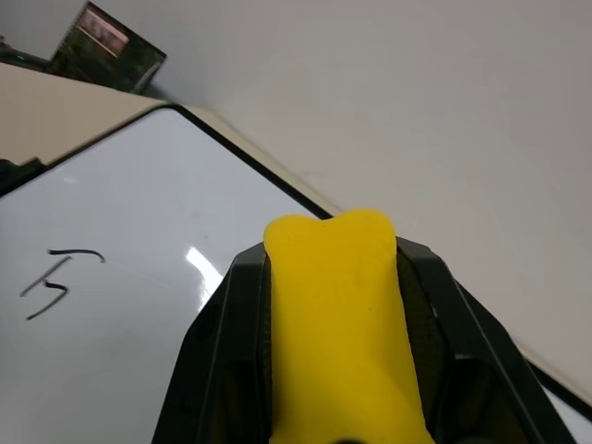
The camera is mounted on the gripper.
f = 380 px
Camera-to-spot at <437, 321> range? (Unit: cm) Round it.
7
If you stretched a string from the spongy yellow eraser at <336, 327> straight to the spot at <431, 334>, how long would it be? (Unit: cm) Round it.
2
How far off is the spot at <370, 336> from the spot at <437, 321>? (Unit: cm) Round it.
2
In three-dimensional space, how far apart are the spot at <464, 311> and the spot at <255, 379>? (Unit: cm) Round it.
4
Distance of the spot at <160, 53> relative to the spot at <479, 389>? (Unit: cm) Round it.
76
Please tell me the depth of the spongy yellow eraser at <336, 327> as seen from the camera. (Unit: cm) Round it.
8
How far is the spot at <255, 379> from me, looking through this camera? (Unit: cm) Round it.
6
